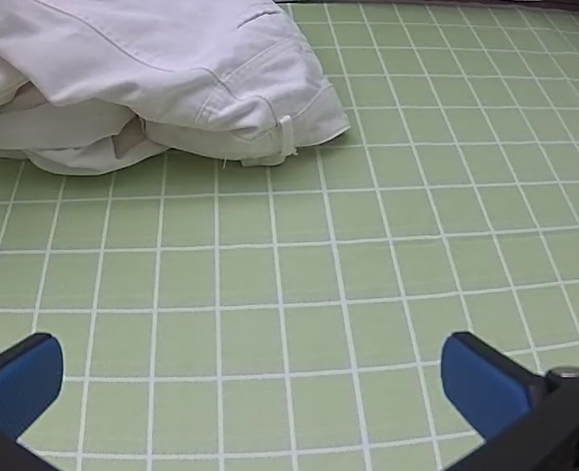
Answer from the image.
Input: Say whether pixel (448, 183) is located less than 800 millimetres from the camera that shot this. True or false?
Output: true
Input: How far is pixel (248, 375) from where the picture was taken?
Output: 32.9 centimetres
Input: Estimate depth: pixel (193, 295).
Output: 36.1 centimetres
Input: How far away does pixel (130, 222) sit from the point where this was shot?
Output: 39.5 centimetres
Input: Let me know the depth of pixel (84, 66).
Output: 36.1 centimetres
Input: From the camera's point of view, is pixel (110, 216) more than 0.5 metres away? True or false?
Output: false
